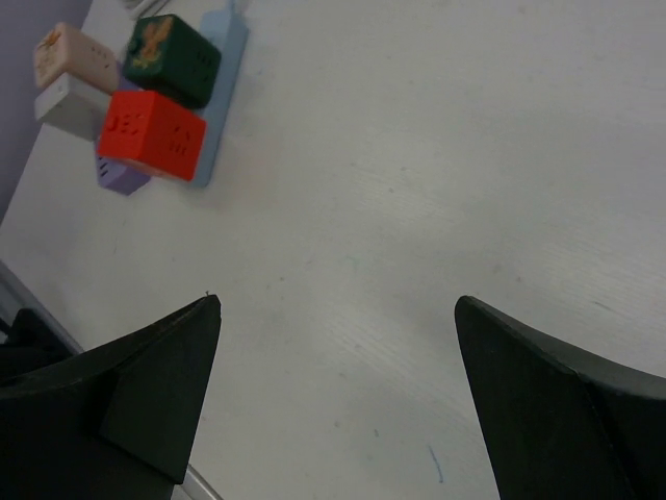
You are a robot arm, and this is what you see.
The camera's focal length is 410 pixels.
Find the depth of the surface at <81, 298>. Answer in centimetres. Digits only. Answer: 46.8
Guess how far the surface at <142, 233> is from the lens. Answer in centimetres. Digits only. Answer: 43.4
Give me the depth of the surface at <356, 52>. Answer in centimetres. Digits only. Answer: 34.1
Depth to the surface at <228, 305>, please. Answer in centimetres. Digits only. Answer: 36.5
